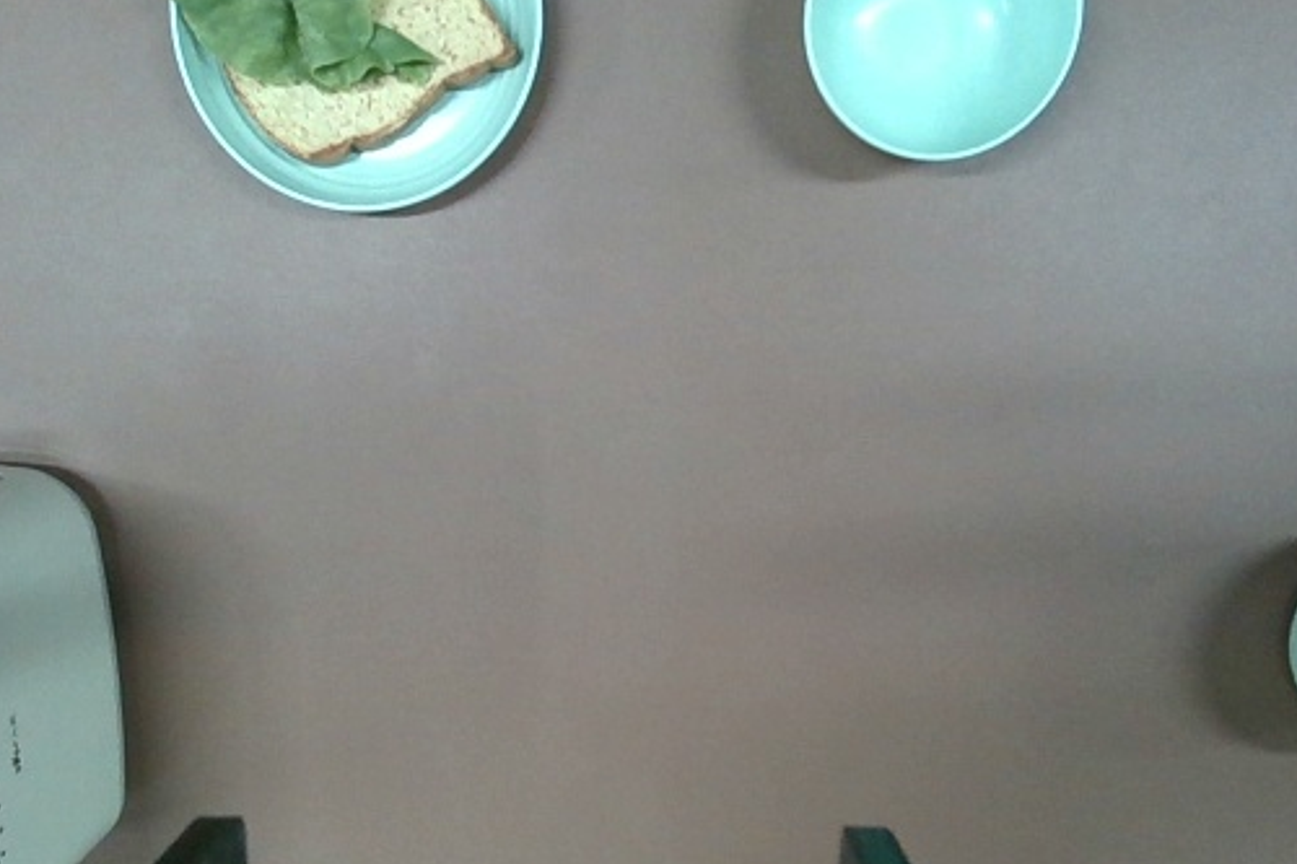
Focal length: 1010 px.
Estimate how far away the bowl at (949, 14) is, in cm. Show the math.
Real size ≈ 13.6 cm
Edges: (805, 14), (1082, 14)
Apparent size = 1082 - 805 = 277 px
Distance from the camera = focal length · real size / apparent size = 1010 · 13.6 / 277 = 49.6 cm
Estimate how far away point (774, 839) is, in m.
0.64
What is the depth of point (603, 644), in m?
0.62
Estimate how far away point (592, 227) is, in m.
0.57
